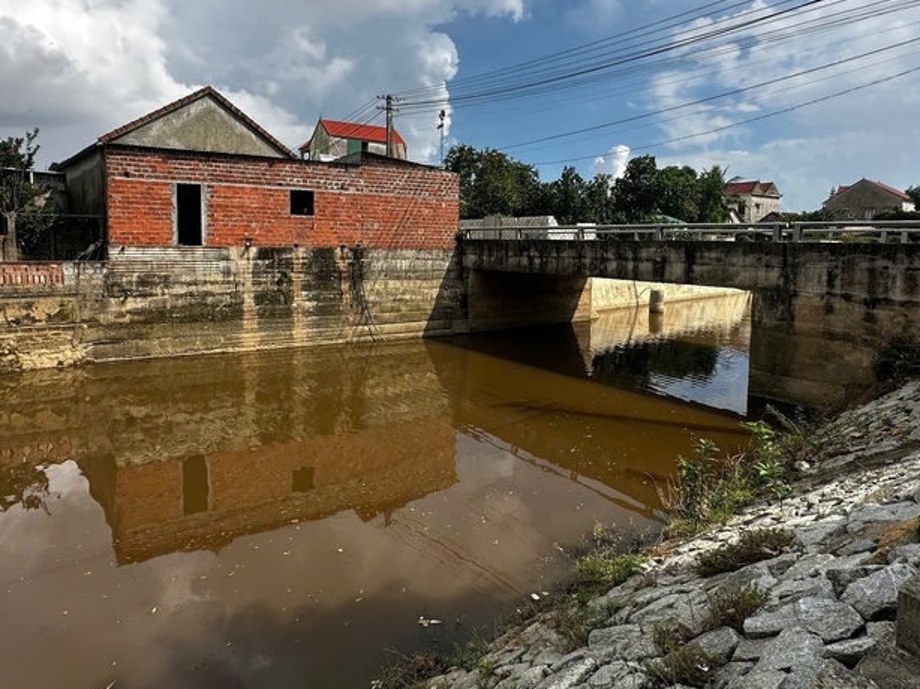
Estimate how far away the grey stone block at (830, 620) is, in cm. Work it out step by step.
Edges: (801, 599), (854, 635)
Physical size ~ 30.3 cm
Apparent size = sqrt((854 - 801)**2 + (635 - 599)**2) = 64 px
Focal length ~ 630 px
Depth = focal length * physical size / apparent size = 630 * 30.3 / 64 = 298.3 cm
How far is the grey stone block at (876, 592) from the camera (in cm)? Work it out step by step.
Edges: (840, 599), (912, 568)
Physical size ~ 38.0 cm
Apparent size = sqrt((912 - 840)**2 + (599 - 568)**2) = 78 px
Depth = focal length * physical size / apparent size = 630 * 38.0 / 78 = 306.9 cm
